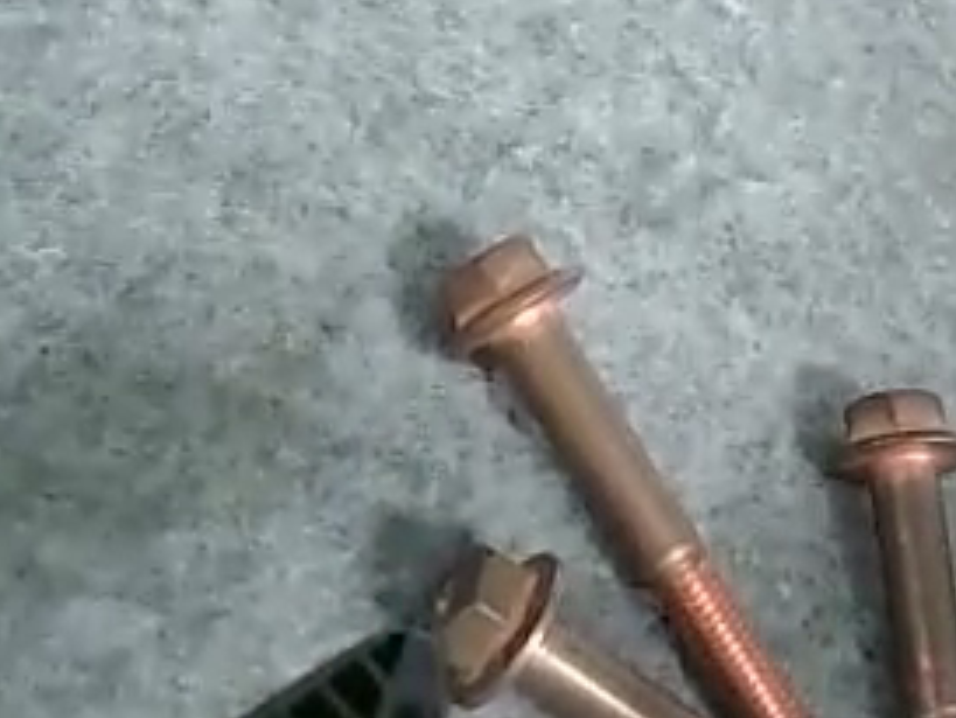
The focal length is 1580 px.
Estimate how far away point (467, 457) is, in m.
0.215
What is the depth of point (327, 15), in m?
0.240
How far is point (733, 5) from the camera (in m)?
0.288
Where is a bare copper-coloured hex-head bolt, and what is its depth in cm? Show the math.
Location: (499, 299)
Edge pixels: (474, 258), (801, 700)
Apparent span = sqrt((801 - 474)^2 + (700 - 258)^2) = 550 px
Actual span: about 7.6 cm
Depth = focal length * actual span / apparent span = 1580 * 7.6 / 550 = 21.8 cm
